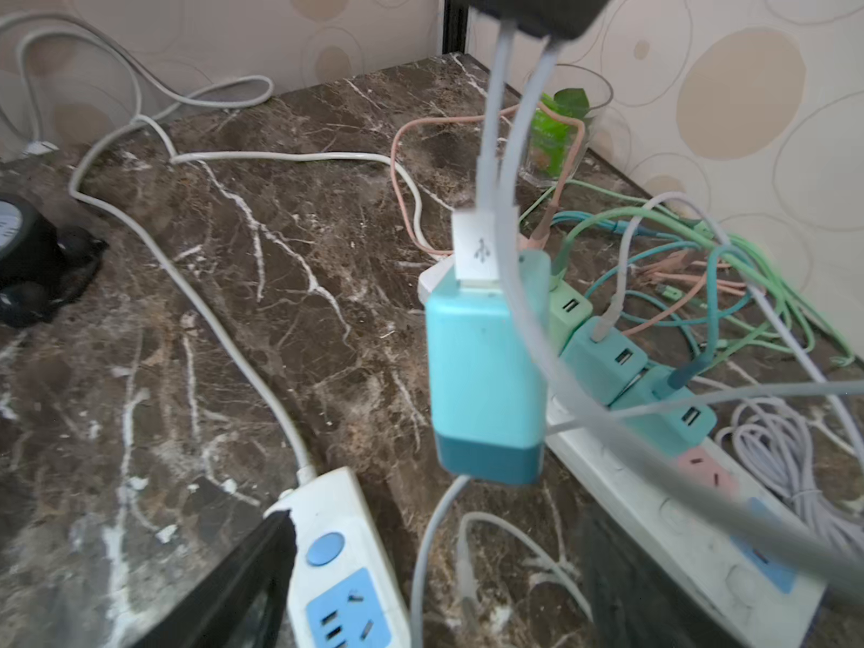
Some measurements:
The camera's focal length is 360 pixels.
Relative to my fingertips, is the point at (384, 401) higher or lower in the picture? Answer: higher
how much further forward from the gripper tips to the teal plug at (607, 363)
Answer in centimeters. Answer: around 11.8 cm
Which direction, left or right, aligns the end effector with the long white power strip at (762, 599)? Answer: right
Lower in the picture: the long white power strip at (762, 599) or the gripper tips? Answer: the long white power strip at (762, 599)
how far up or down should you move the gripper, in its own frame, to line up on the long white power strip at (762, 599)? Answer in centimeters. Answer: down by 12.2 cm
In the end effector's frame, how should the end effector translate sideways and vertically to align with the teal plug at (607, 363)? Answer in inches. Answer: right by 3.9 in / down by 1.1 in
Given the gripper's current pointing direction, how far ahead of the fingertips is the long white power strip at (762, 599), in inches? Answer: around 2.0 in
